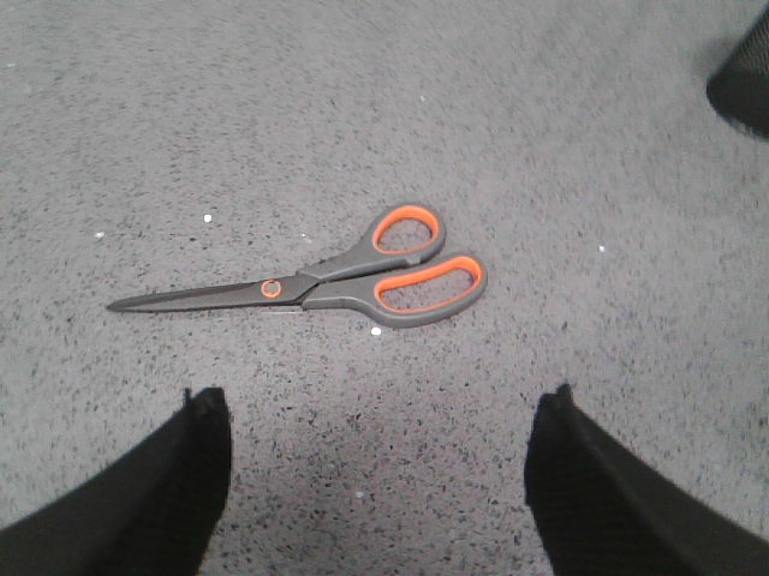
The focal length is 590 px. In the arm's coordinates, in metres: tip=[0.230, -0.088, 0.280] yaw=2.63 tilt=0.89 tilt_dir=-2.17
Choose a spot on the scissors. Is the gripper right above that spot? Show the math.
Scissors: at (345, 281)
Spot straight below the gripper: (325, 532)
Offset right in the picture ≈ 0.002 m
Offset up in the picture ≈ 0.121 m
Picture right, in the arm's axes = (cos(yaw), sin(yaw)) = (cos(2.63), sin(2.63)) = (-0.872, 0.490)
Picture up, in the arm's axes = (-sin(yaw), cos(yaw)) = (-0.490, -0.872)
Move = offset right * picture right + offset up * picture up = 0.002 * (-0.872, 0.490) + 0.121 * (-0.490, -0.872) = (-0.061, -0.105) m
Goal = tip + move = (0.230, -0.088) + (-0.061, -0.105) = (0.169, -0.193) m
Distance to move = sqrt((-0.061)^2 + (-0.105)^2) = 0.121 m
Lined up (within 0.02 m)? 0.121 >= 0.02, so no
